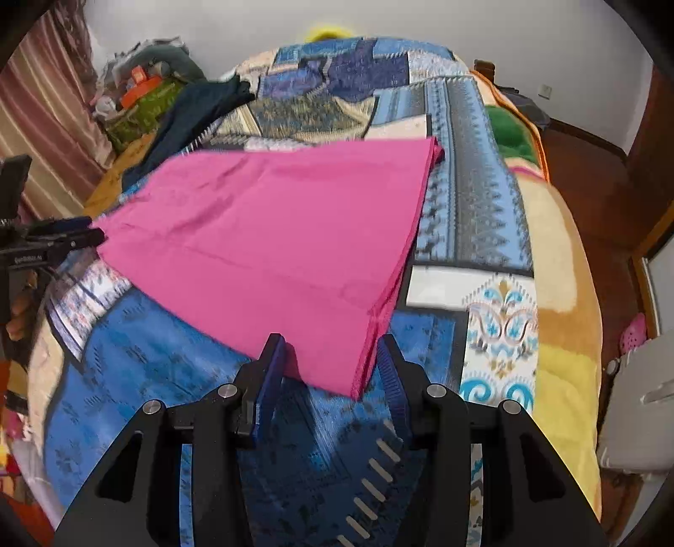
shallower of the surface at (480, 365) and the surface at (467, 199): The surface at (480, 365)
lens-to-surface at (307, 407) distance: 109 mm
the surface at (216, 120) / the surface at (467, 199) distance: 431 mm
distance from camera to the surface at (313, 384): 115 mm
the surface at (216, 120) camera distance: 372 mm
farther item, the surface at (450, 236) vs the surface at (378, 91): The surface at (378, 91)
